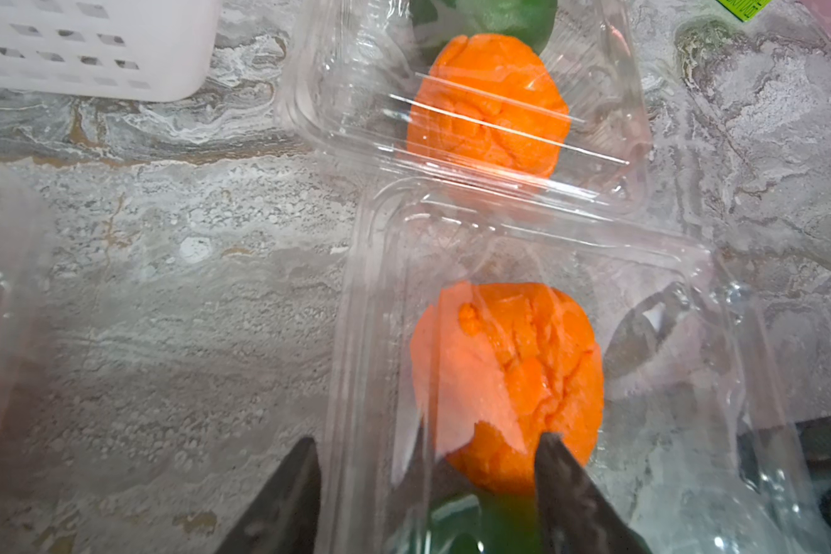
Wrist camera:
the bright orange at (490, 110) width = 6.6 cm
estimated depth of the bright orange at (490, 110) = 17.8 cm
